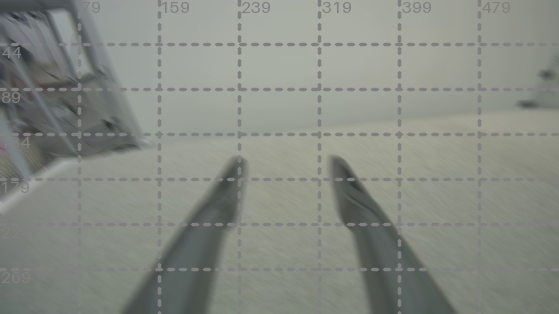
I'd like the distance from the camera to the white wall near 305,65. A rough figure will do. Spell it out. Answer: fifty-three centimetres
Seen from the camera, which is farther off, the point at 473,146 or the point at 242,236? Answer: the point at 473,146
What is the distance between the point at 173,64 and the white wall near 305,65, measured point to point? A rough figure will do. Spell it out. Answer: thirty-two centimetres
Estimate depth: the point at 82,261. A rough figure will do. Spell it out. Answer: nineteen centimetres
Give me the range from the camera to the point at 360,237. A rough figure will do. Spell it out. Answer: seven centimetres
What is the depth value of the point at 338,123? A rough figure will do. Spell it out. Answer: sixty-three centimetres
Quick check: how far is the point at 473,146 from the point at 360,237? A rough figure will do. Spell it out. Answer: thirty-four centimetres
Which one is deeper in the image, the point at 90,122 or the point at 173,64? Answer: the point at 90,122
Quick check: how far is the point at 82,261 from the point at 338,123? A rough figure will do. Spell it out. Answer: fifty-nine centimetres
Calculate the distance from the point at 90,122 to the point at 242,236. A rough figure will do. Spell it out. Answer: one hundred eighty centimetres
